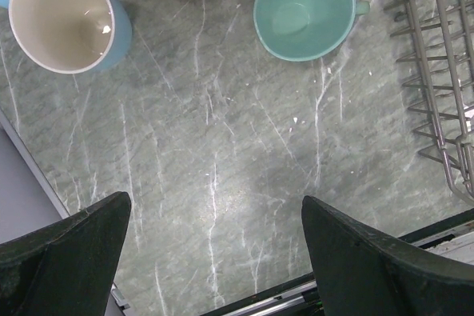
Laying a cloth over one half of the frame, right or left, which half leaves the light blue mug at (71, 26) uncovered? -> Right
To stop the light blue mug at (71, 26) from being pushed sideways into the mint green mug at (306, 6), which side of the light blue mug at (71, 26) should a stopper go on, left or right, as the camera sees it? -> Right
